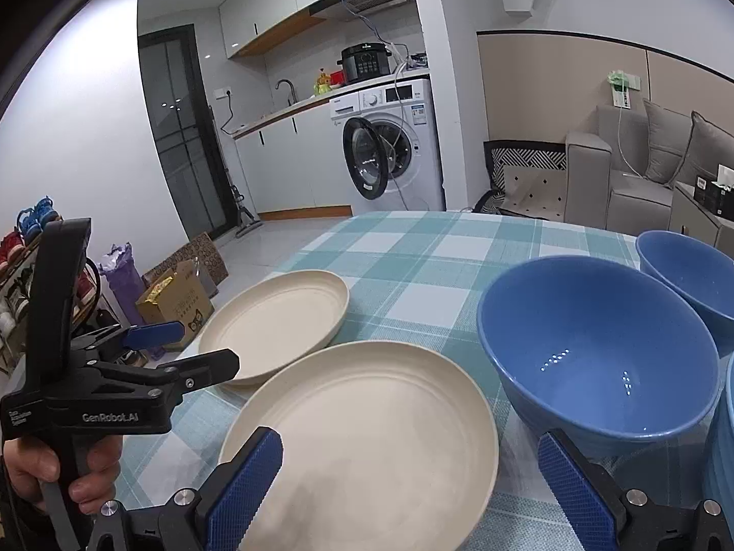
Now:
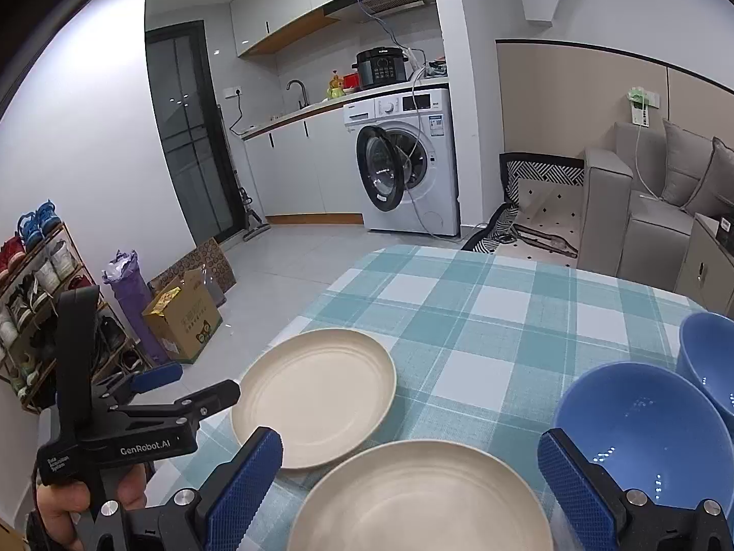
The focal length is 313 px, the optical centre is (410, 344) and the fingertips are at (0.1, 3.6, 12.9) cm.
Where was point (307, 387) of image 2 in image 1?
[270, 322]
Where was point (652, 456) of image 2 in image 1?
[621, 354]
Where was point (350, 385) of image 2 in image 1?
[310, 316]
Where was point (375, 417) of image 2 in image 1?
[325, 337]
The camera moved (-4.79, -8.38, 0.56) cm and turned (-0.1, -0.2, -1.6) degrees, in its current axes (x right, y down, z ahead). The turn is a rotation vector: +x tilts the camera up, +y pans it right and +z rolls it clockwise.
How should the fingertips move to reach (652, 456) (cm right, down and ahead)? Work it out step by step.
Match in image 1: (621, 354)
Lens distortion: too large to triangulate
Estimated depth ≈ 20.3 cm
Right of the camera ≈ 21.6 cm
Down from the camera ≈ 9.9 cm
Offset = (right, down, depth) - fingertips = (21.6, 9.9, 20.3) - (0.1, 3.6, 12.9) = (21.5, 6.3, 7.4) cm
If I closed now, would that point be between the fingertips? no
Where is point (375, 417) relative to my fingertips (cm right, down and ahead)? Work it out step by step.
Match in image 1: (325, 337)
Lens distortion: small
Corrected for the turn = (325, 337) rotated by (0.1, 0.2, 1.6) degrees = (326, 334)
Shift in y = 334 - 417 = -83 px
Pixels from centre = 334 - 344 = -10 px
Depth = (focal length · move down - pixels from centre · move ahead) / shift = (313 · (-8.38) - (-10) · 0.56) / (-83) = (-2622.94 - (-5.6)) / (-83) = -2617.34 / (-83) = 31.5 cm
Right of the camera ≈ -3.6 cm
Down from the camera ≈ 7.5 cm
Offset = (right, down, depth) - fingertips = (-3.6, 7.5, 31.5) - (0.1, 3.6, 12.9) = (-3.7, 3.9, 18.6) cm
If I closed now, would that point be between the fingertips? no
